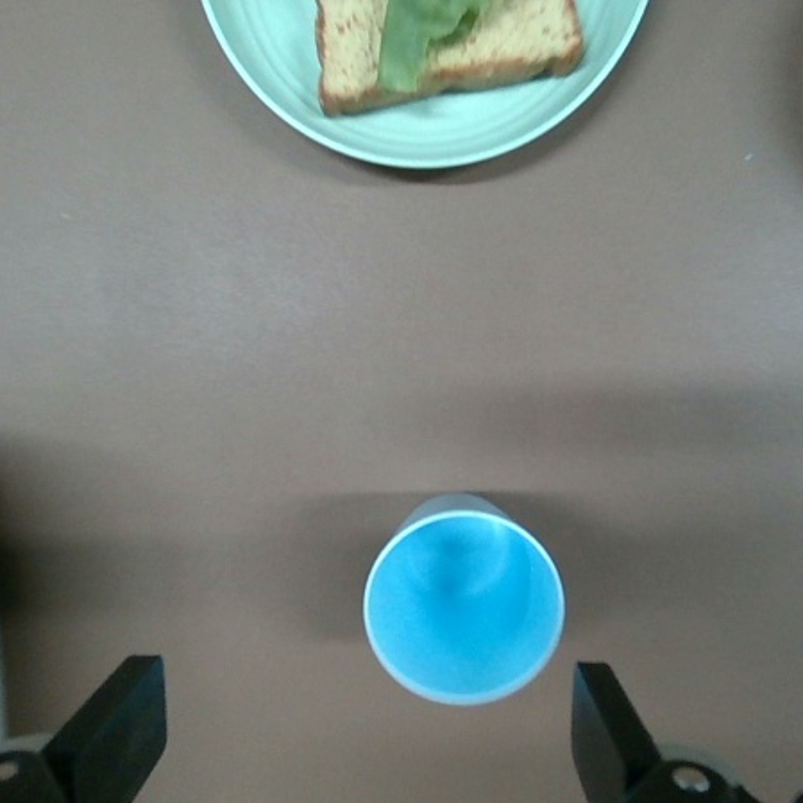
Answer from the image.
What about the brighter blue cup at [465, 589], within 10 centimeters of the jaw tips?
no
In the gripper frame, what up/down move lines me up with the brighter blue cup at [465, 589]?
down 3.0 centimeters
